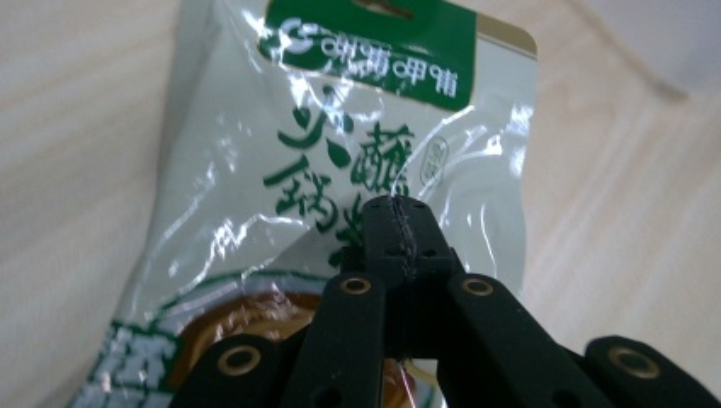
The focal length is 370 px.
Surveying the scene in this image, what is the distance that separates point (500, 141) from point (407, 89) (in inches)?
1.39

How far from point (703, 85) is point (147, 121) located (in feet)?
0.76

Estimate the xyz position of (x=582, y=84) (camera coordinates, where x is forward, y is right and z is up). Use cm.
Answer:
(15.3, 9.3, 5.0)

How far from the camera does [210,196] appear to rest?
0.293 feet

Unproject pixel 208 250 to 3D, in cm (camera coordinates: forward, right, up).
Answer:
(8.7, -3.6, -1.1)

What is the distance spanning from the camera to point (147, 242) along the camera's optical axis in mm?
91

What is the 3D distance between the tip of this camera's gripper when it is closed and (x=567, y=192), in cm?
7.2

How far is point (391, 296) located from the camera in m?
0.08

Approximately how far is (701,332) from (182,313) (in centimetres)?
17.3

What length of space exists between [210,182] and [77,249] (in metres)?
0.04

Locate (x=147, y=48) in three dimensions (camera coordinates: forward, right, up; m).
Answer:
(0.117, -0.068, 0.050)

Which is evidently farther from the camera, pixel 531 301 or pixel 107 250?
pixel 531 301

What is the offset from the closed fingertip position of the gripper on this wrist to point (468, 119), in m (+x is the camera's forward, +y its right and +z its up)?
(0.003, 0.024, 0.034)

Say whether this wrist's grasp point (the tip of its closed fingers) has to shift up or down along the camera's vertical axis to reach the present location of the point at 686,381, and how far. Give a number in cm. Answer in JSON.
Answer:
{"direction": "down", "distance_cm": 1.8}

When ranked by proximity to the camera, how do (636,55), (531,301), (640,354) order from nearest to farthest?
(640,354) < (531,301) < (636,55)

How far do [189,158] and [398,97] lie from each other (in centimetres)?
6.0

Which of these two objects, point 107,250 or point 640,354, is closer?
point 640,354

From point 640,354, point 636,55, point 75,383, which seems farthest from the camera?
point 636,55

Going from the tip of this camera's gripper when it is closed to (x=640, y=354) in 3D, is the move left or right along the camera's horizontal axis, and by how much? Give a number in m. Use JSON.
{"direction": "right", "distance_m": 0.034}

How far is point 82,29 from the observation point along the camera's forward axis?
11.4 centimetres

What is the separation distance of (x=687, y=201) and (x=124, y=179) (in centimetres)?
20.5

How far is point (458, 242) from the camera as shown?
0.341 ft

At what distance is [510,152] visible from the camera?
4.70 inches

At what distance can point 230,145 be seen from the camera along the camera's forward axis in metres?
0.09

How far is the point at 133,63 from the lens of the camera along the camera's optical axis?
0.375ft

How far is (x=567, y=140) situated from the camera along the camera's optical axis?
0.471 feet

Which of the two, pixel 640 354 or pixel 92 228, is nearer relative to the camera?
pixel 640 354
